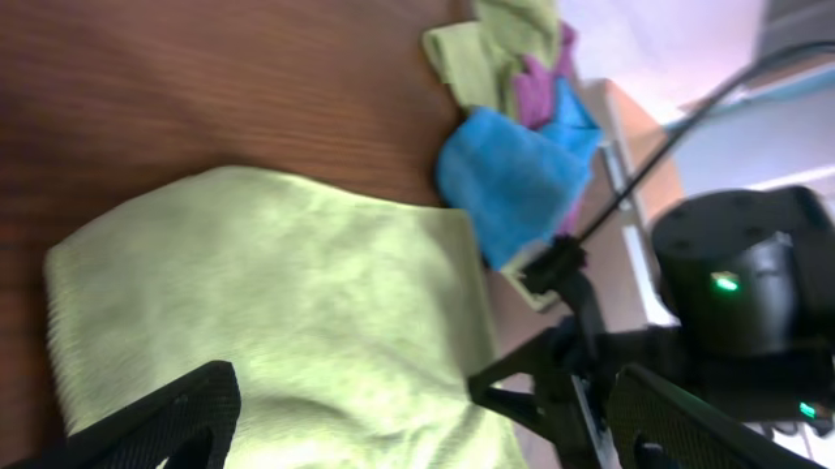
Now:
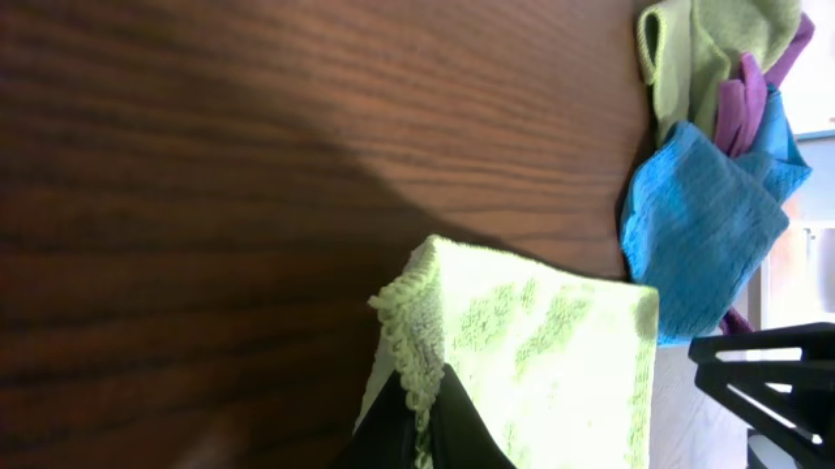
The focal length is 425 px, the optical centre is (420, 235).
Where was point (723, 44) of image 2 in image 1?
[513, 51]
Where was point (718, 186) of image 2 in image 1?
[520, 148]
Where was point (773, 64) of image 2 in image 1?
[553, 61]
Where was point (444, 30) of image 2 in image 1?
[237, 52]
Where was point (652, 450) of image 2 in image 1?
hidden
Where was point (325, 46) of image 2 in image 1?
[147, 62]
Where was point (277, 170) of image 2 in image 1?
[123, 126]
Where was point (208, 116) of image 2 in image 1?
[74, 97]
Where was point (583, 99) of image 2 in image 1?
[379, 94]
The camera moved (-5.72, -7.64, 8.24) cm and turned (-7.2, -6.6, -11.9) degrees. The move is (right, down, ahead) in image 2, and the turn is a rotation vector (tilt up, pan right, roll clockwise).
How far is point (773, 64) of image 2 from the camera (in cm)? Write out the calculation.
Same point in image 1: (553, 61)
Lens distortion: small
Corrected for the turn = (553, 61) rotated by (7.2, 6.6, 11.9) degrees = (662, 25)
Disparity in x = 662 − 773 = -111 px
Pixels from centre = 662 − 420 = 242 px
Depth = (focal length × move right − pixels from centre × move ahead) / disparity = (425 × (-5.72) − 242 × 8.24) / (-111) = (-2431 − 1994.08) / (-111) = -4425.08 / (-111) = 39.9 cm
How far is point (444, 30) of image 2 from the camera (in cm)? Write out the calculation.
Same point in image 1: (237, 52)
Lens distortion: small
Corrected for the turn = (237, 52) rotated by (7.2, 6.6, 11.9) degrees = (330, -37)
Disparity in x = 330 − 444 = -114 px
Pixels from centre = 330 − 420 = -90 px
Depth = (focal length × move right − pixels from centre × move ahead) / disparity = (425 × (-5.72) − (-90) × 8.24) / (-114) = (-2431 − (-741.6)) / (-114) = -1689.4 / (-114) = 14.8 cm
